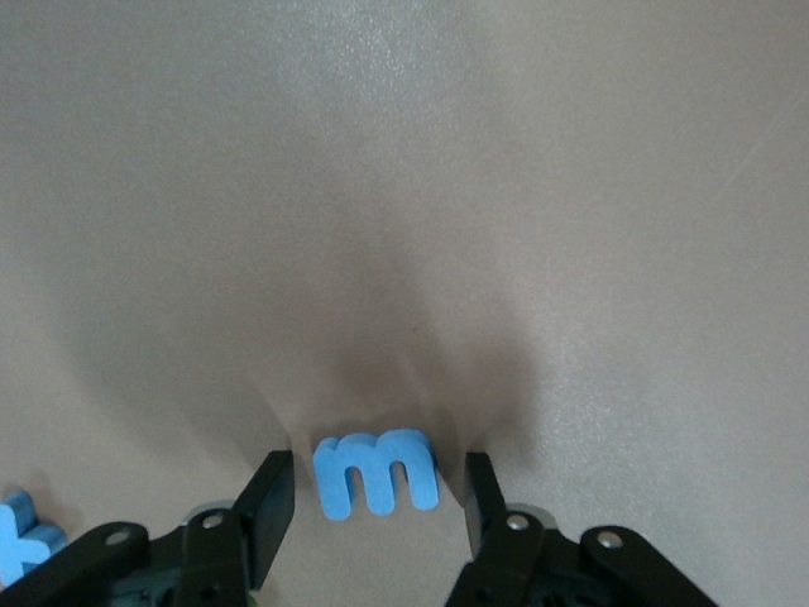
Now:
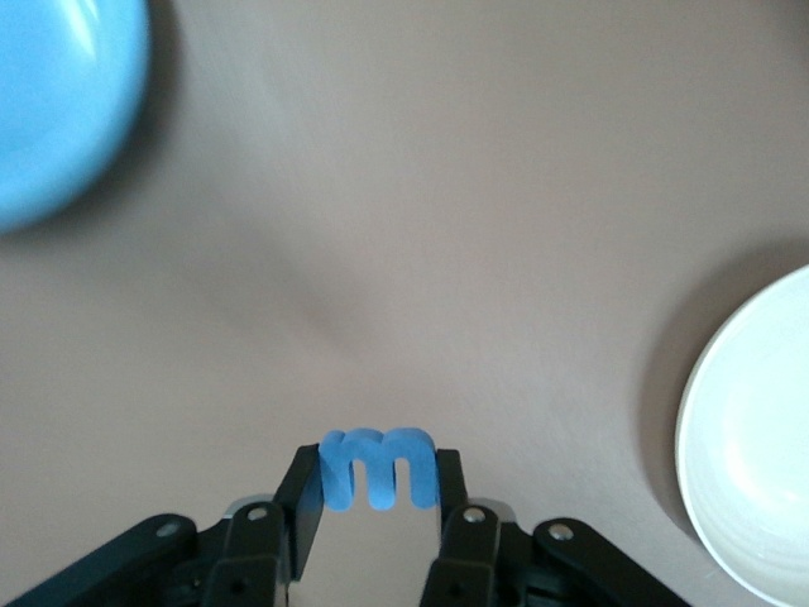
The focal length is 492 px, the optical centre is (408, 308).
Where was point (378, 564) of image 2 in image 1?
[412, 584]
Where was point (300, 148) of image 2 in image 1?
out of view
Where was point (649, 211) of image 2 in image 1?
out of view
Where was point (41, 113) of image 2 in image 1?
out of view
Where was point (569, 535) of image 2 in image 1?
on the gripper
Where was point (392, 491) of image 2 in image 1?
moved
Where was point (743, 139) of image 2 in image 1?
out of view
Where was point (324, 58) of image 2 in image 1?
out of view
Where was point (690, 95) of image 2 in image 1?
out of view
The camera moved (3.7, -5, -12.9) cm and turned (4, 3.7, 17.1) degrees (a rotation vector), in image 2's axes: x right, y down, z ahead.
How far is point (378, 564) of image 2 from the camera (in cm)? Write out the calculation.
Match in image 1: (412, 584)
Lens distortion: small
With the camera's turn undone = (412, 584) rotated by (-4, -3.7, -17.1) degrees = (470, 620)
Disparity in x = 470 - 378 = 92 px
Pixels from centre = 470 - 408 = 62 px
Depth = (focal length · move right - pixels from centre · move ahead) / disparity = (492 · 3.7 - 62 · (-12.9)) / 92 = (1820.4 - (-799.8)) / 92 = 2620.2 / 92 = 28.5 cm
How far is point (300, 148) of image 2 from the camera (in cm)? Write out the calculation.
Match in image 1: out of view, so can't triangulate
Depth ≈ 26.1 cm
